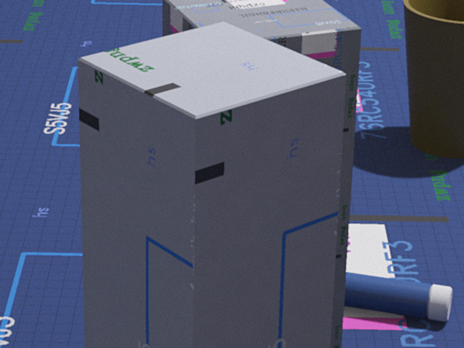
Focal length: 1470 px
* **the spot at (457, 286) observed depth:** 0.800 metres
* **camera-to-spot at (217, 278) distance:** 0.521 metres
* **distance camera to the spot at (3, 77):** 1.063 metres
